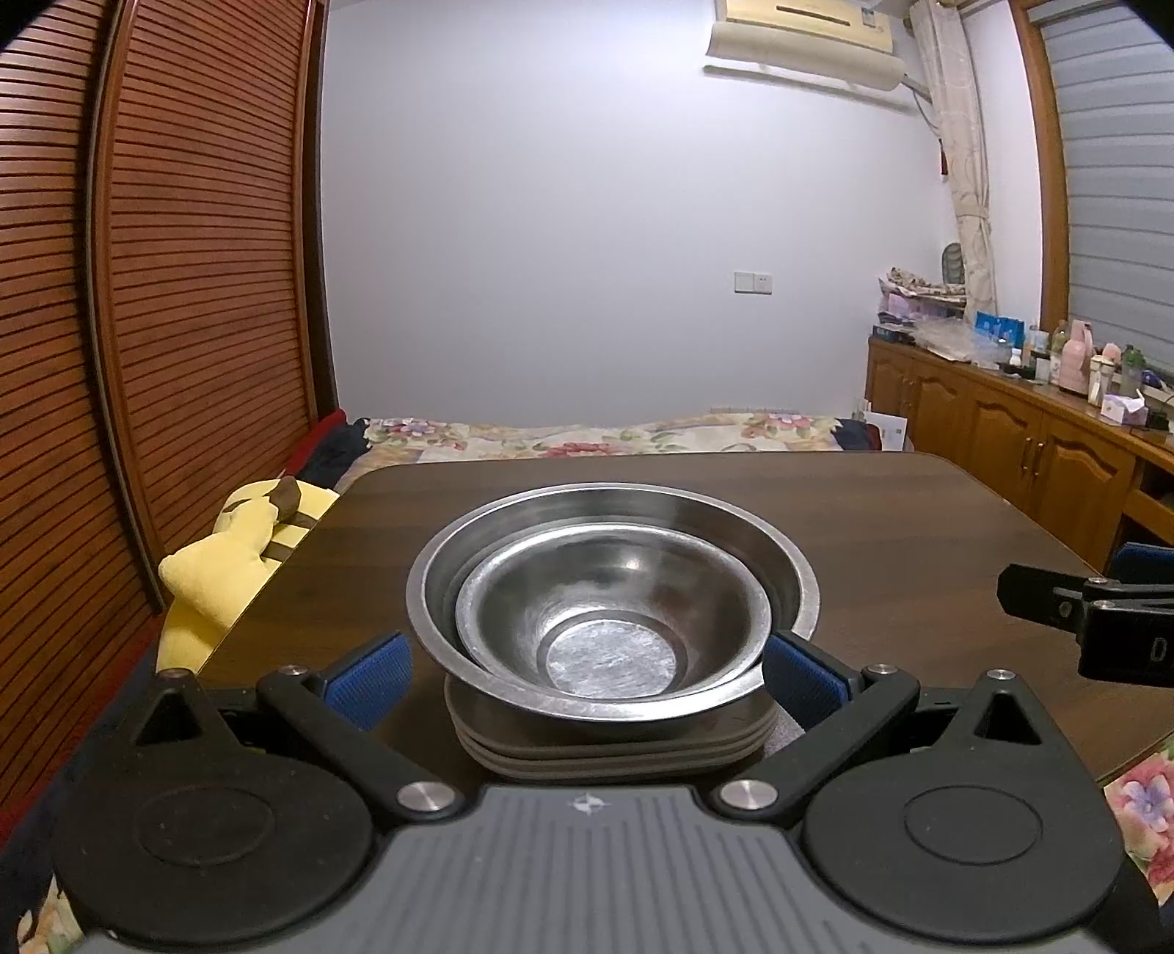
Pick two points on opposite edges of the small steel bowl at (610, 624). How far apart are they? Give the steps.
Actual size: about 13.5 cm
Opposite edges: (456, 611), (770, 611)
Size in the image = 770 - 456 = 314 px
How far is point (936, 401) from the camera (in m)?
1.757
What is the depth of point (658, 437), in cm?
153.7
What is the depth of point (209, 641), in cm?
43.7
